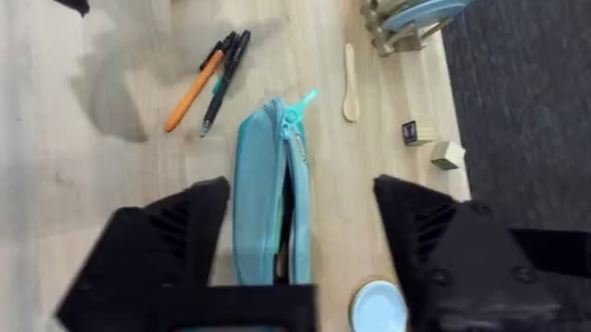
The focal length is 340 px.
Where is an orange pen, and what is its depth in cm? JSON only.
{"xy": [212, 61], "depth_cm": 39.6}
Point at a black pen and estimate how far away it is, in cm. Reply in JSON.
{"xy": [235, 54], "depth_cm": 40.7}
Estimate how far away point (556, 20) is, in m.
2.080
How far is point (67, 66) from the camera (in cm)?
35.1
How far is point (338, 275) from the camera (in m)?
0.421
